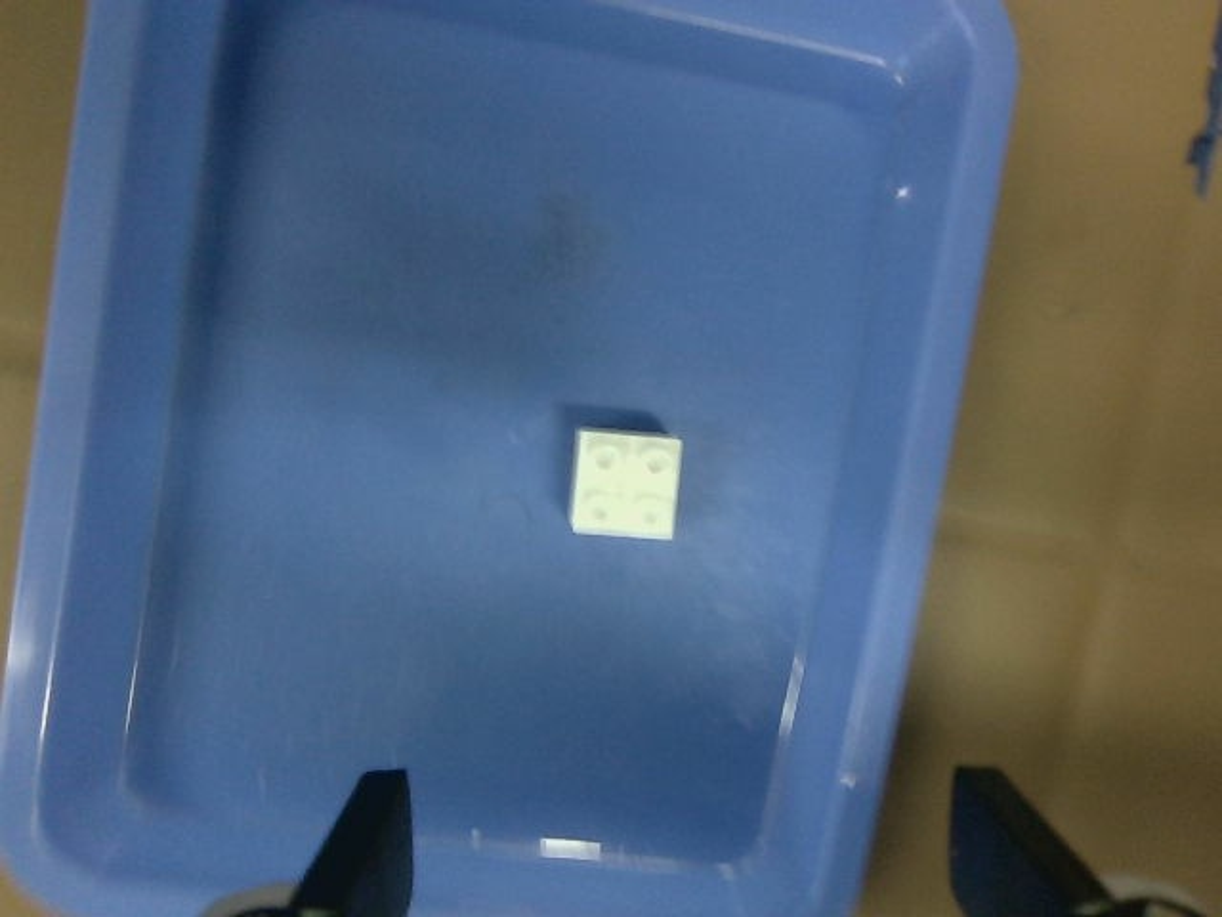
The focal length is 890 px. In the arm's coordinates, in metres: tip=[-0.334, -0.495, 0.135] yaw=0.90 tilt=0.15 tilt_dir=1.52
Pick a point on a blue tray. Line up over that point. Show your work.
Blue tray: at (384, 247)
Going straight down, the gripper lands at: (605, 623)
Gap right in the picture ≈ -0.067 m
Gap up in the picture ≈ 0.125 m
Picture right, in the arm's axes = (cos(yaw), sin(yaw)) = (cos(0.90), sin(0.90)) = (0.622, 0.783)
Picture up, in the arm's axes = (-sin(yaw), cos(yaw)) = (-0.783, 0.622)
Move = gap right × picture right + gap up × picture up = -0.067 × (0.622, 0.783) + 0.125 × (-0.783, 0.622) = (-0.140, 0.025) m
Goal = tip + move = (-0.334, -0.495) + (-0.140, 0.025) = (-0.474, -0.470) m
Length of the move = √((-0.140)² + 0.025²) = 0.142 m
Lined up to begin with (within 0.02 m)? 0.142 ≥ 0.02, so no
